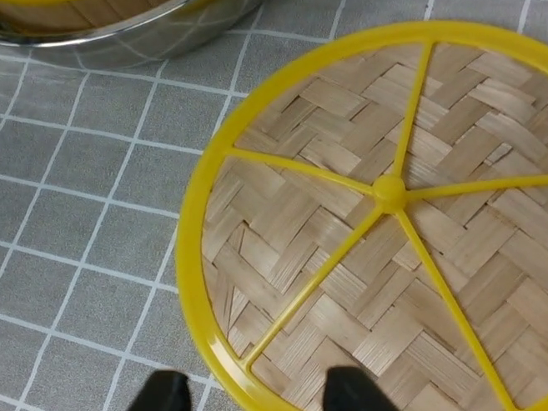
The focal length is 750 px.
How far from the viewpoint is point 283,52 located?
1.438 feet

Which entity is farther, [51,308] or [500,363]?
[51,308]

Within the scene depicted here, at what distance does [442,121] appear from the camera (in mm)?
362

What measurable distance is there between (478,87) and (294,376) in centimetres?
16.2

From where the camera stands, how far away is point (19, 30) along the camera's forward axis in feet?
1.456

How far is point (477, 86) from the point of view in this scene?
370 mm

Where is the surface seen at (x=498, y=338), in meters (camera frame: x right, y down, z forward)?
(0.091, 0.055, 0.315)

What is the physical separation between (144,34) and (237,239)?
12.4 centimetres

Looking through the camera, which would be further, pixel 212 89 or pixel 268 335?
pixel 212 89

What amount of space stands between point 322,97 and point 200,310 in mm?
126

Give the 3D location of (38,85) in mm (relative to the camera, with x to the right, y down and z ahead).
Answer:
(-152, -78, 484)

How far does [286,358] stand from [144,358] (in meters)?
0.084

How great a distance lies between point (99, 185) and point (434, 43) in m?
0.200

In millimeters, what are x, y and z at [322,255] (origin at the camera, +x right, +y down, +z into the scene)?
(22, 23, 347)

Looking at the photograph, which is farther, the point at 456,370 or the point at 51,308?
the point at 51,308

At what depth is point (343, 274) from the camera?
341mm

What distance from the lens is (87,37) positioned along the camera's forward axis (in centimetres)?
39.1

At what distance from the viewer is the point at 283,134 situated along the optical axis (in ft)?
1.275

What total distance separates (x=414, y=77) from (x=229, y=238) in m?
0.121

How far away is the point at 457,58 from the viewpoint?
38.4 centimetres

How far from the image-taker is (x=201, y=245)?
37.8cm
